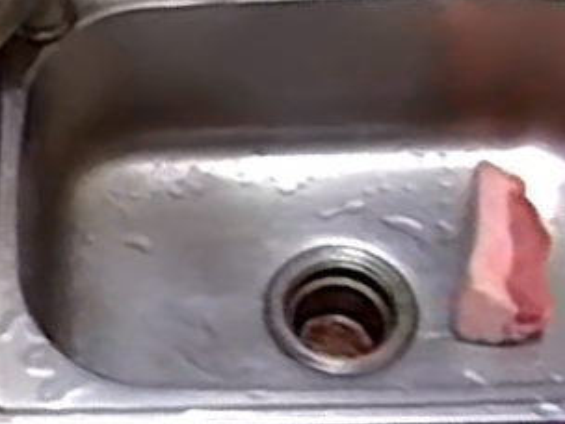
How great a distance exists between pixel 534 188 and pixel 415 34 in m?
0.155

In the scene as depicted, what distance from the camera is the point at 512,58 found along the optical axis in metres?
1.051

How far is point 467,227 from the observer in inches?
41.64

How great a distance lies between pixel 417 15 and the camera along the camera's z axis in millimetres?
1025

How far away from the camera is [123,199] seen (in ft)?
3.550

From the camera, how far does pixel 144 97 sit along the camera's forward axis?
41.60 inches

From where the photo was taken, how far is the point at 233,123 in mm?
1085

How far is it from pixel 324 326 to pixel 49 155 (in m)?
0.251

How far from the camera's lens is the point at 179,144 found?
1088mm

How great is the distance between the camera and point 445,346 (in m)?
1.039

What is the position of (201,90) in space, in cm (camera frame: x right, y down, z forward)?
(-6.1, -9.2, 106.2)

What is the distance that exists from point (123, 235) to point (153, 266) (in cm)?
3.4

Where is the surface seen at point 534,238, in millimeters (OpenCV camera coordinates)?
(176, 18, 1033)

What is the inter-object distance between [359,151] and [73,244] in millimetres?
233

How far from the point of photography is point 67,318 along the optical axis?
39.77 inches

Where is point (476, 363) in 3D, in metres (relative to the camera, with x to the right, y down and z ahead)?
(0.135, 0.107, 1.032)

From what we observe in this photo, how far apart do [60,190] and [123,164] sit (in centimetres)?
5.8

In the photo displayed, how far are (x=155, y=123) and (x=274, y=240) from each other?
128 millimetres
